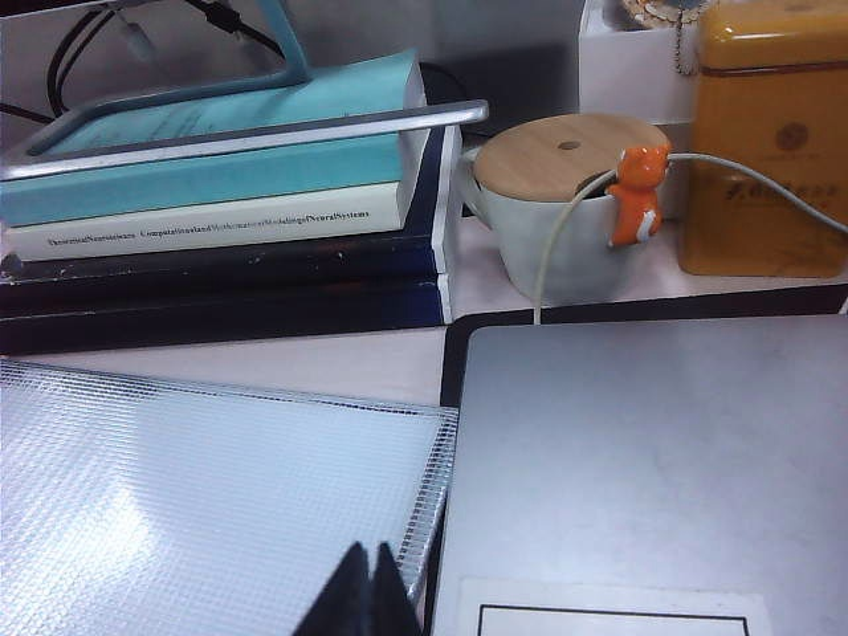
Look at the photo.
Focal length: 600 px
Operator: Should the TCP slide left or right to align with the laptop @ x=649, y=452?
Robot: right
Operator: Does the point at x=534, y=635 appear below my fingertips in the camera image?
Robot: yes
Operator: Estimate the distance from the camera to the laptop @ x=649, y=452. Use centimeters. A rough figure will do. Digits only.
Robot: 23
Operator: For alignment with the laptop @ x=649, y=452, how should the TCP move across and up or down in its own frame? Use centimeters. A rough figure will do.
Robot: right: 9 and down: 8
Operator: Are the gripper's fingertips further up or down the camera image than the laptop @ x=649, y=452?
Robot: down
